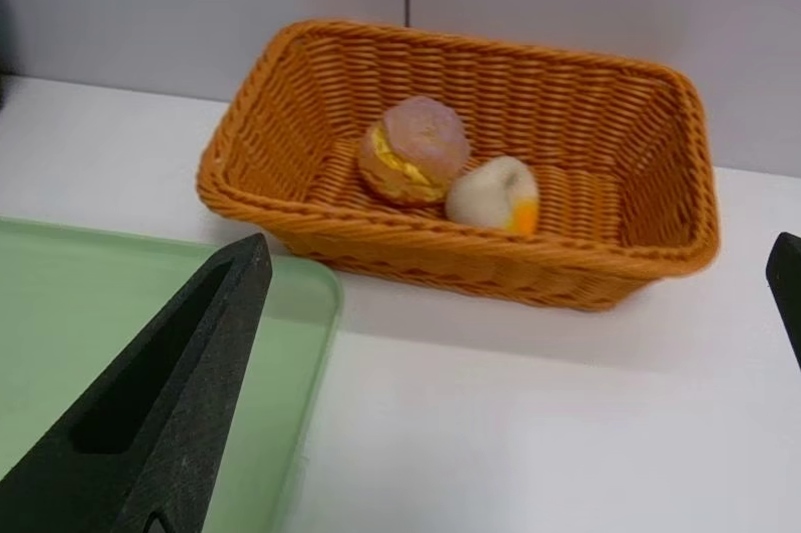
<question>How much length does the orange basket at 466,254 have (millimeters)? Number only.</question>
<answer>295</answer>
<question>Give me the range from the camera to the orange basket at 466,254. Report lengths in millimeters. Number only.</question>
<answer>348</answer>
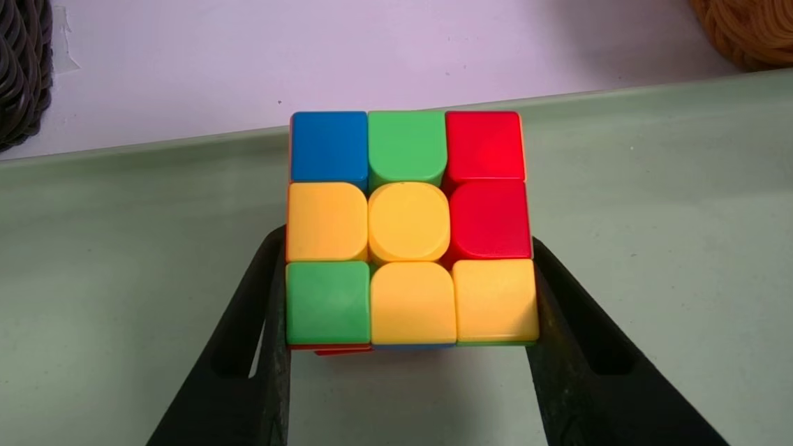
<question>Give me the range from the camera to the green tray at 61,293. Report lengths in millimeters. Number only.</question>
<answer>156</answer>
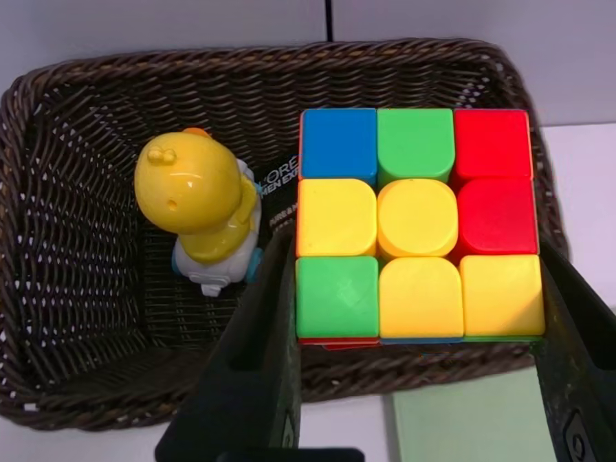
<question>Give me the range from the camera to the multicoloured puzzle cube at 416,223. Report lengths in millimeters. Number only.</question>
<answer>109</answer>
